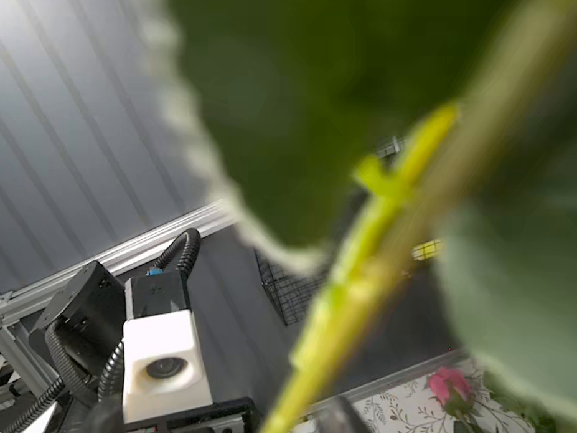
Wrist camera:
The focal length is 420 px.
(1) Given the spot at pixel (198, 414) and the spot at pixel (116, 332), return the one farther from the camera.
Solution: The spot at pixel (116, 332).
(2) What's the distance to the spot at pixel (91, 209) from the camera position? Round it.
Solution: 23 inches.
(3) Camera distance of the spot at pixel (242, 298)? Round it.
Solution: 28 inches.
(4) At what distance from the camera does the spot at pixel (91, 111) appear? Round it.
Solution: 21 inches.
(5) Camera distance of the spot at pixel (36, 258)? Round it.
Solution: 24 inches.
